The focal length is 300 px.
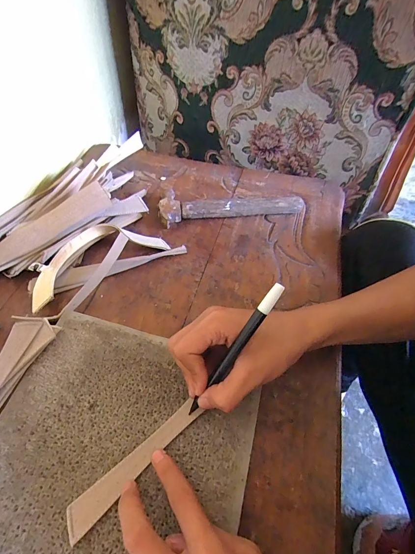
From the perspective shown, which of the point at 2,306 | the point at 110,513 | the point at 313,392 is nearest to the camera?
the point at 110,513

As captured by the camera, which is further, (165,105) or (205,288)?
(165,105)

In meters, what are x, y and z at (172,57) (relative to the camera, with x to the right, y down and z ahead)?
(-0.059, -0.349, 0.517)

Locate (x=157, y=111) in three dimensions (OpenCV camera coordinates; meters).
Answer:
(-0.099, -0.313, 0.606)

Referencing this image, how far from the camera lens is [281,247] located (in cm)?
42.9

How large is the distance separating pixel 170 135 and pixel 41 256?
39.0 cm

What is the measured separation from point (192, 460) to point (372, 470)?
57.1 centimetres

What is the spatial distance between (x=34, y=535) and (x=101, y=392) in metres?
0.11

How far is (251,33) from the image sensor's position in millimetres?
457

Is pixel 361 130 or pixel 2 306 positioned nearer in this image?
pixel 2 306

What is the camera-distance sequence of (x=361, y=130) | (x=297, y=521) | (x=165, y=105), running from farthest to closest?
(x=165, y=105)
(x=361, y=130)
(x=297, y=521)

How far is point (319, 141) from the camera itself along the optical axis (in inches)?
20.27

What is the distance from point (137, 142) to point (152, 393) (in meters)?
0.42

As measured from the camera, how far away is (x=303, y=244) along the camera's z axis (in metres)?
0.44

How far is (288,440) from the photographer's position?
26.6cm

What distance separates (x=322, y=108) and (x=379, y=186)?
6.07 inches

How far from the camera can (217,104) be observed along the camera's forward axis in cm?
53.6

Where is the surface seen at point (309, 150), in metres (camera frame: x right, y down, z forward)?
(0.164, -0.203, 0.530)

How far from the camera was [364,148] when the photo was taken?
50.1cm

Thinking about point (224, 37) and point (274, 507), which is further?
point (224, 37)

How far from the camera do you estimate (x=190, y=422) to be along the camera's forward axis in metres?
0.25

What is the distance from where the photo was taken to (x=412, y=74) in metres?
0.43

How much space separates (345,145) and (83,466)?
21.65 inches
